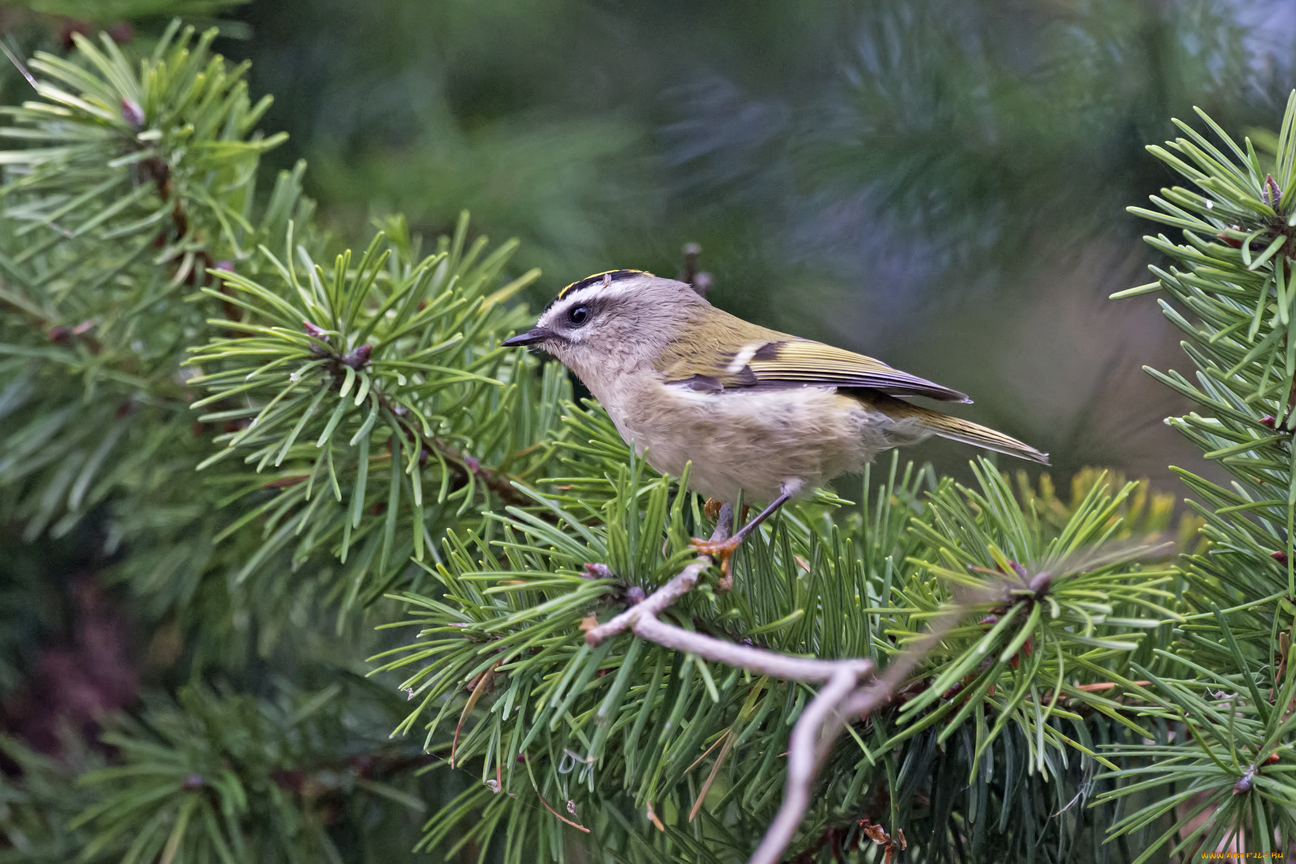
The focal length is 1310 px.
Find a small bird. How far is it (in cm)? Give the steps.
Pixel: (736, 394)
Edges: (507, 339), (1047, 460)
Size in the image = √((1047 - 507)² + (460 - 339)²) = 553 px
True size ≈ 9.3 cm
Distance = focal length · true size / size in the image = 1310 · 9.3 / 553 = 22.0 cm
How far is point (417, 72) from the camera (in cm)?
30.1
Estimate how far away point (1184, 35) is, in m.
0.267
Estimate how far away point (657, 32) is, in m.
0.321
